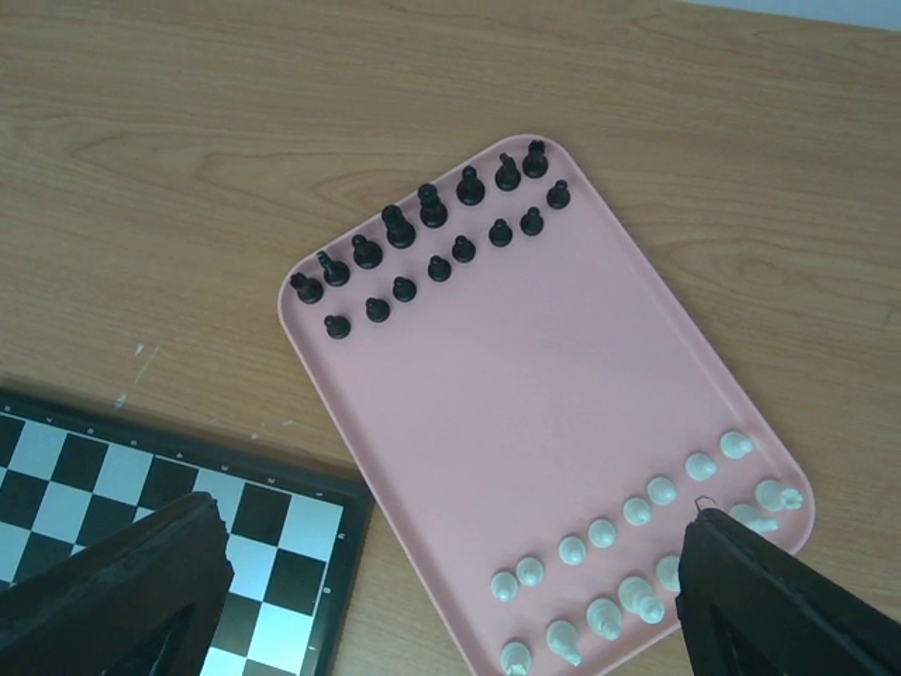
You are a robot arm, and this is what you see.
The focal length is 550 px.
Please say distance from gripper finger tip until the board at [82, 472].
[a] 35.2 cm
[b] 101.9 cm
[c] 59.9 cm
[a]
Is the fingertip distance to the pink tray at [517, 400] shorter than 17 cm?
[a] Yes
[b] No
[b]
How big is the sideways gap from the hand to the white pawn at [775, 496], and which way?
[a] right: 18.5 cm
[b] left: 18.5 cm
[a]
how much further forward from the jaw tips to the white pawn at [775, 496]
[a] 17.9 cm
[b] 66.0 cm
[c] 34.4 cm
[a]
